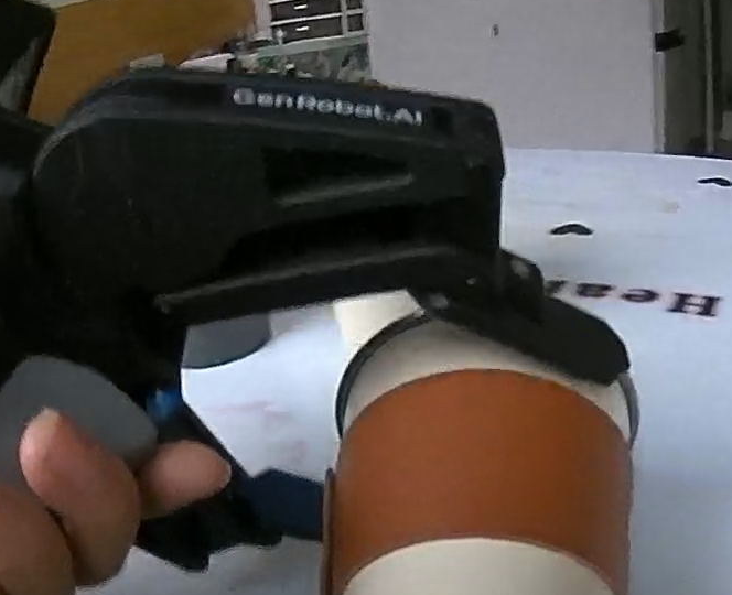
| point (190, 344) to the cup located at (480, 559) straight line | 293 millimeters |
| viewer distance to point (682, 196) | 564 millimeters |
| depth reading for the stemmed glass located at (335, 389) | not in frame |
